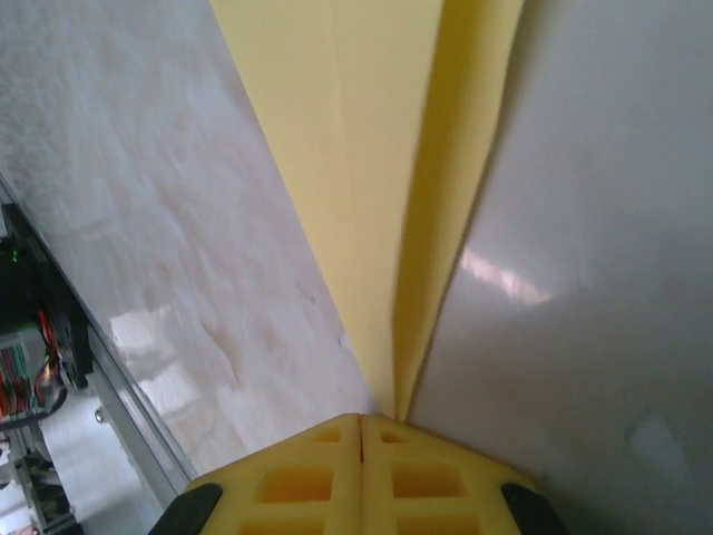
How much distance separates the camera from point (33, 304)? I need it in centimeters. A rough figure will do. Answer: 32 centimeters
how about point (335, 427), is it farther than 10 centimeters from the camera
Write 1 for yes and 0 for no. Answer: 0
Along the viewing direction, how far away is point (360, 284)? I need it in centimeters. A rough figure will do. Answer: 9 centimeters
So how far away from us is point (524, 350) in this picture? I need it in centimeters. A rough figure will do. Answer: 6 centimeters
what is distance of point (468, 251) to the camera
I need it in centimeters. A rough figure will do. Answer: 7 centimeters
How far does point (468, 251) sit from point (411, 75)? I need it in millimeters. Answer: 28 millimeters
